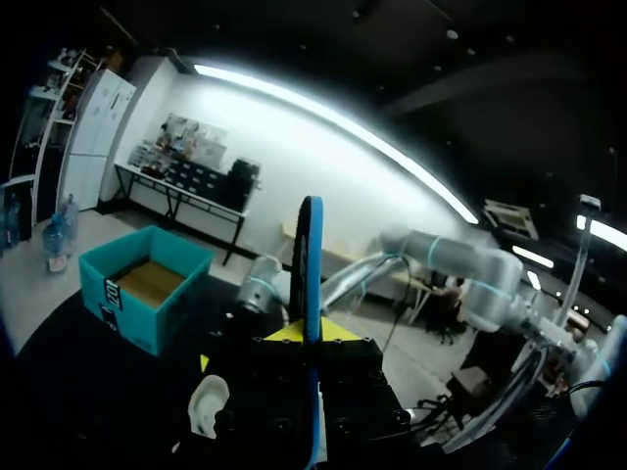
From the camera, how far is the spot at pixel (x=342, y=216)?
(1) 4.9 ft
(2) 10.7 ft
2
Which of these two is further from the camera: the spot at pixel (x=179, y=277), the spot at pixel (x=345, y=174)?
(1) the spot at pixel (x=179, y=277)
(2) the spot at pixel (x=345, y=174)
2
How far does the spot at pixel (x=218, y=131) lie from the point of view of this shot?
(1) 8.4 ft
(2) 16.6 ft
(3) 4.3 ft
1
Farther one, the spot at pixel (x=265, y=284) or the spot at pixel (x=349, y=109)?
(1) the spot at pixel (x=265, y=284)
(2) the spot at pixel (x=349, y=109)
2
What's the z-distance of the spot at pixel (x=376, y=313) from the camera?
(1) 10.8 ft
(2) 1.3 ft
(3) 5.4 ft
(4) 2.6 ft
1
